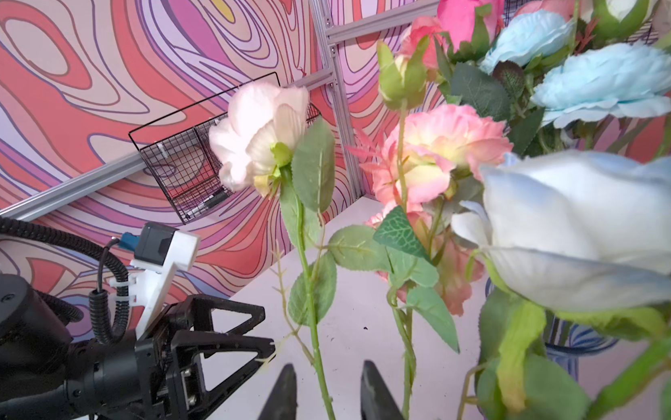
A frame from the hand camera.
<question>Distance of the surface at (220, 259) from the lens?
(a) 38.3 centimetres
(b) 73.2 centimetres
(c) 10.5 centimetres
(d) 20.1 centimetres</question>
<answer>b</answer>
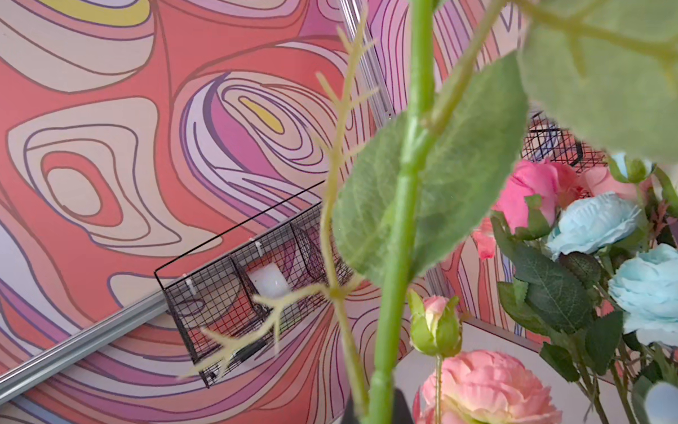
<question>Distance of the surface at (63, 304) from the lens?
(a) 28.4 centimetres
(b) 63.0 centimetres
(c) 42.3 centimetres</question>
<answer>b</answer>
